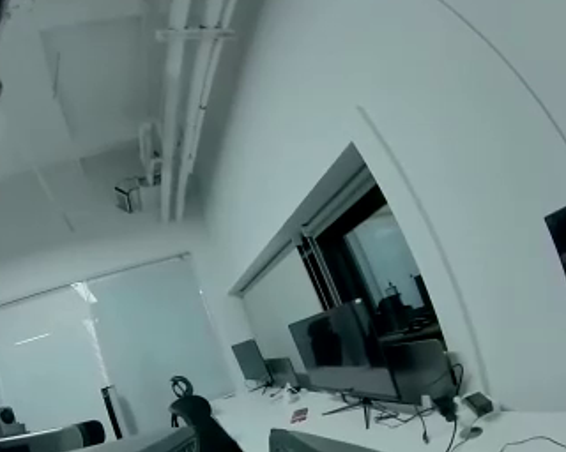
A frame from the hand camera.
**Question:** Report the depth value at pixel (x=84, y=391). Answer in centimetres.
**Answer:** 171.5 centimetres, roughly.

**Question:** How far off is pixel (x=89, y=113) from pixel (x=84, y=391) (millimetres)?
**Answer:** The distance is about 2707 millimetres.

